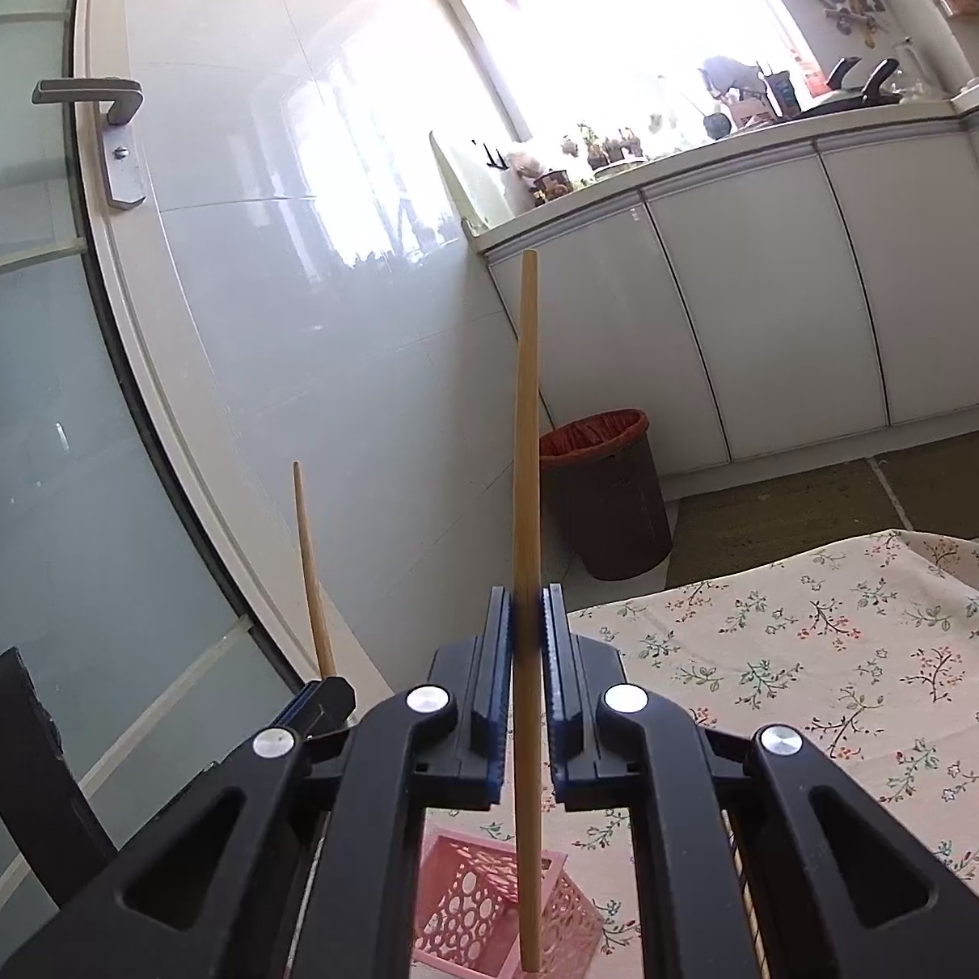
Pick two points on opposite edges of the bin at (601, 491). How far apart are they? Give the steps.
Real span ≈ 36.9 cm
Edges: (587, 417), (619, 580)
Apparent span = √((619 − 587)² + (580 − 417)²) = 166 px
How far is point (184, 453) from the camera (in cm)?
33.5
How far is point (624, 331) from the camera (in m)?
1.054
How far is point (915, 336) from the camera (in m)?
0.799
